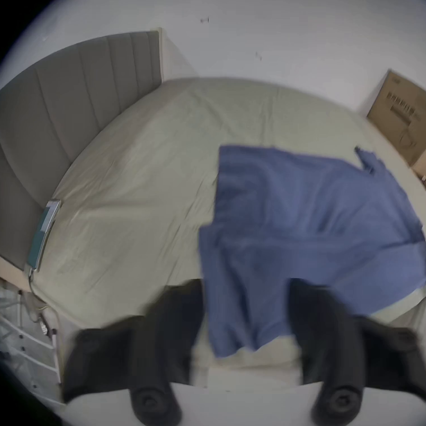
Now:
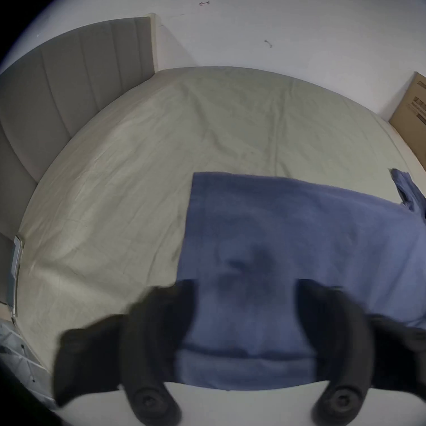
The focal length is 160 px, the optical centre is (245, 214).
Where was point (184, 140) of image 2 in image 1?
[208, 129]
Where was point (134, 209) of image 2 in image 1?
[183, 163]
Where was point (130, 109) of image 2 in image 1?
[155, 109]
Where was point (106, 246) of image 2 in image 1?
[164, 183]
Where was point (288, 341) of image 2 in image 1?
[287, 228]
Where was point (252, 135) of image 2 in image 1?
[252, 127]
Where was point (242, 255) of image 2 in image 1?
[254, 182]
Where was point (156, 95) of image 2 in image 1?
[173, 99]
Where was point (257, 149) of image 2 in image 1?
[256, 135]
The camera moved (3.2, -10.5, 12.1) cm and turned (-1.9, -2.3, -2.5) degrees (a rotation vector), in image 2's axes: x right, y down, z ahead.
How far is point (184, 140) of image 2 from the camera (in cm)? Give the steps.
In image 1: (208, 129)
Lens distortion: too large to triangulate
Estimated depth ≈ 23.5 cm
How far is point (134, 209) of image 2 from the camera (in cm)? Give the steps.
In image 1: (183, 163)
Lens distortion: too large to triangulate
Estimated depth ≈ 16.6 cm
